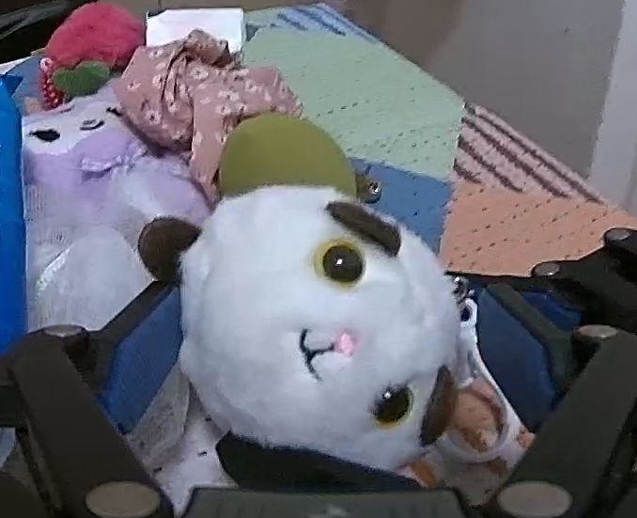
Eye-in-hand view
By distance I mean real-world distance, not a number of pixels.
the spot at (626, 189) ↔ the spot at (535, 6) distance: 278 mm
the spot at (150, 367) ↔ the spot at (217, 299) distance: 24 mm
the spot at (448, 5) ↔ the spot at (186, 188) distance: 860 mm
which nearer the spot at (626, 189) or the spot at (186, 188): the spot at (186, 188)
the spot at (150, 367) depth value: 127 mm
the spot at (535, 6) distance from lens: 812 mm
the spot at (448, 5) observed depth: 979 mm
